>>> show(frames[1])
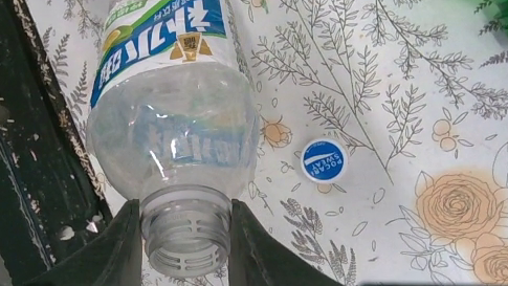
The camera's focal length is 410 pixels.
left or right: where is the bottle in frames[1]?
left

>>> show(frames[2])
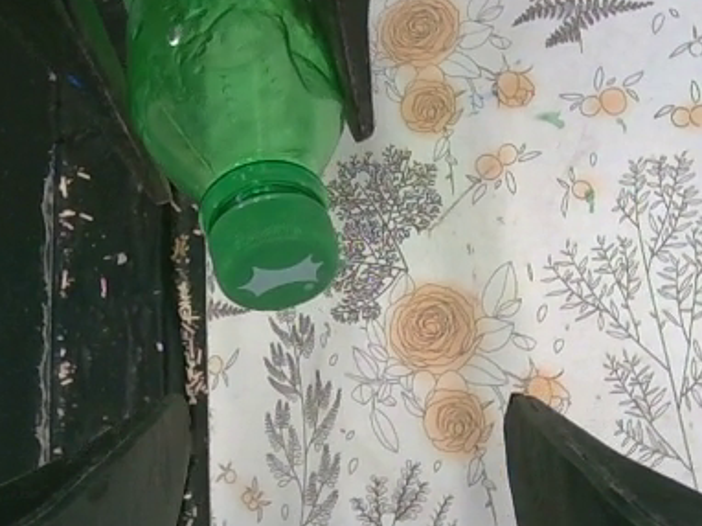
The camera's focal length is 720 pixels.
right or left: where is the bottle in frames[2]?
left

